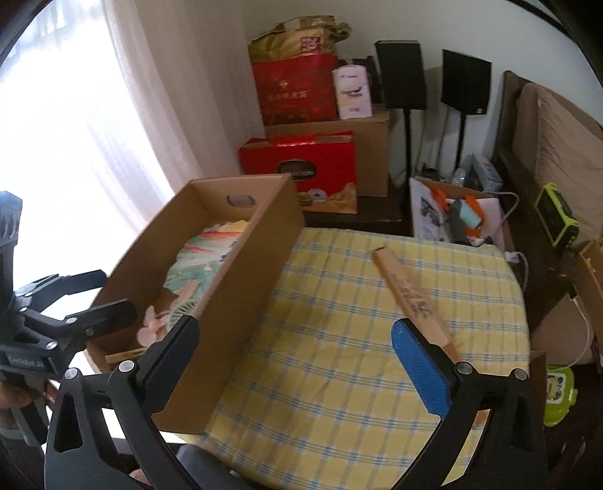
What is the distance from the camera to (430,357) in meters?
0.070

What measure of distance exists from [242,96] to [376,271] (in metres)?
0.585

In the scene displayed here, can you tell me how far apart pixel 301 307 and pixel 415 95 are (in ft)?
2.210

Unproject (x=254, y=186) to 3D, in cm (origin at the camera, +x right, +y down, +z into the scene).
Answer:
(-7.2, -11.1, 38.8)

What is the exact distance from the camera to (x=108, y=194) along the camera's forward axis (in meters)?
0.340

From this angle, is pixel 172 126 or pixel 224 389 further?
pixel 172 126

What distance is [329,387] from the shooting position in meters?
0.236

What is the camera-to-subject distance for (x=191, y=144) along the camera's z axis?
400 millimetres

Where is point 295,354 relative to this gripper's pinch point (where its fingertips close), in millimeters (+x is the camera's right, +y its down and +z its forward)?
(-2, 95, 144)

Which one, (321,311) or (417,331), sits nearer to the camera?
(417,331)

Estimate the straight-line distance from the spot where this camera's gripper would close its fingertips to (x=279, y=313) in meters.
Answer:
0.197

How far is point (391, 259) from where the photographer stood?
0.319 meters

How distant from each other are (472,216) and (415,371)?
0.677 meters

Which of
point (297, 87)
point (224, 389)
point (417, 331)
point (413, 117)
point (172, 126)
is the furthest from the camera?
point (413, 117)

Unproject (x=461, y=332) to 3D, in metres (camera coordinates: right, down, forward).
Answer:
(0.222, 0.110, 0.237)

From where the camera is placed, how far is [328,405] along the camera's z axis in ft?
0.727

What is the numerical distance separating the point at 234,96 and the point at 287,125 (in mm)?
181

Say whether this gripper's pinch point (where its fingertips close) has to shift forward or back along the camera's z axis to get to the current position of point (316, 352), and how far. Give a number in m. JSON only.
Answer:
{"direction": "forward", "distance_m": 0.141}

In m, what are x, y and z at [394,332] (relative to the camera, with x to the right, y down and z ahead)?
(0.049, 0.041, 0.104)

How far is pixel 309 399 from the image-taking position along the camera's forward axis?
0.754ft

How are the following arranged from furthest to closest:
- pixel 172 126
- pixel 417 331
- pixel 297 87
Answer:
pixel 297 87
pixel 172 126
pixel 417 331

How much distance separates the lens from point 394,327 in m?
0.103

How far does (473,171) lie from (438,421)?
997 millimetres

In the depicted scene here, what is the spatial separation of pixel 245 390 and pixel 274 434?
6.9 centimetres

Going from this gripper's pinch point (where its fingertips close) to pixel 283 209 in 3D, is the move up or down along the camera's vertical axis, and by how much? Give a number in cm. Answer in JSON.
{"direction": "up", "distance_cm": 9.7}

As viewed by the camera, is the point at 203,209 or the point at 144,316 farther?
the point at 203,209

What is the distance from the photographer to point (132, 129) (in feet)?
1.003
